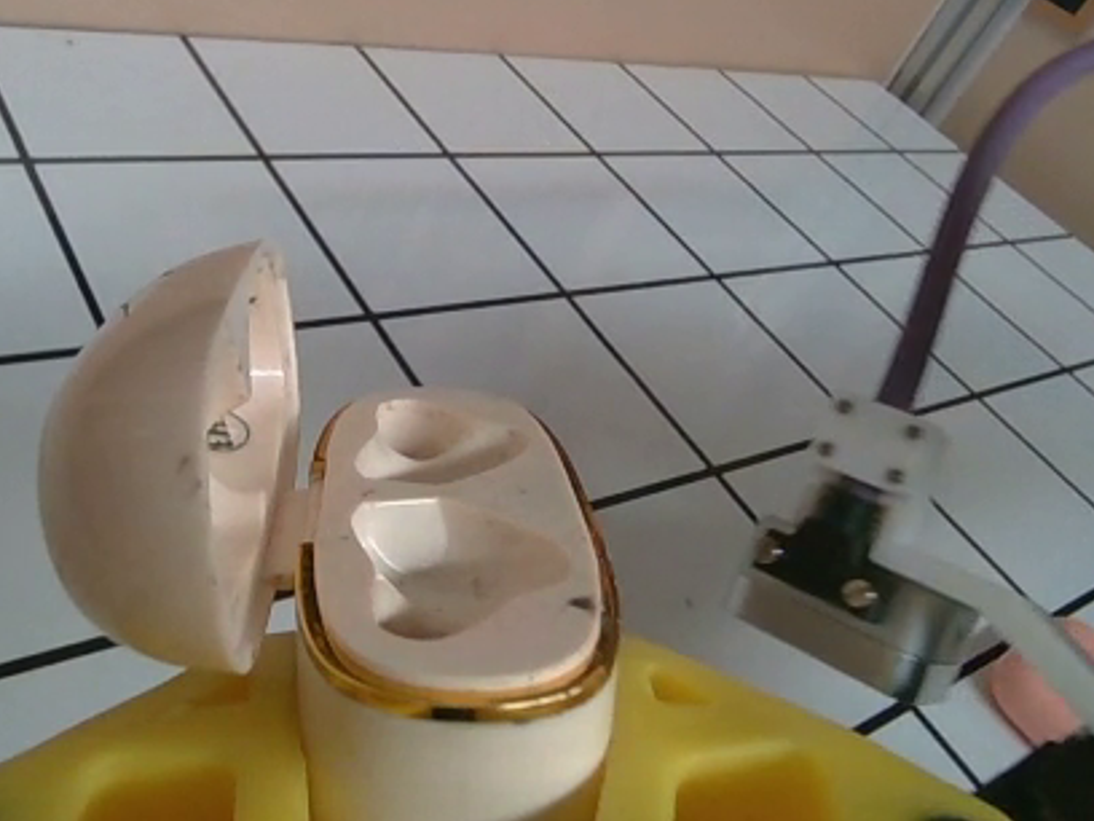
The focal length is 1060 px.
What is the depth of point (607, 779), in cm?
6.8
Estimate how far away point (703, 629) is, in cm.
33.6
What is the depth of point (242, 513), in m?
0.076
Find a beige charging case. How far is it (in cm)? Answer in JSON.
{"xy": [441, 559], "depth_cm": 8.1}
